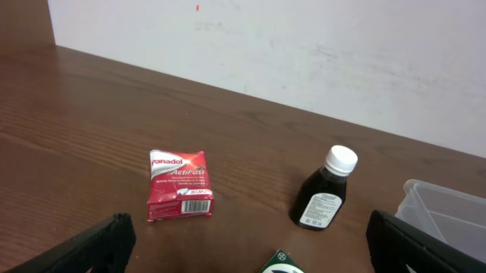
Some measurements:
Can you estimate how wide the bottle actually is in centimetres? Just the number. 4.7
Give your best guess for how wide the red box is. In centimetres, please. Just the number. 6.4
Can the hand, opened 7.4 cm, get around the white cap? yes
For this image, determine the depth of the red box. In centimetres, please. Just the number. 26.5
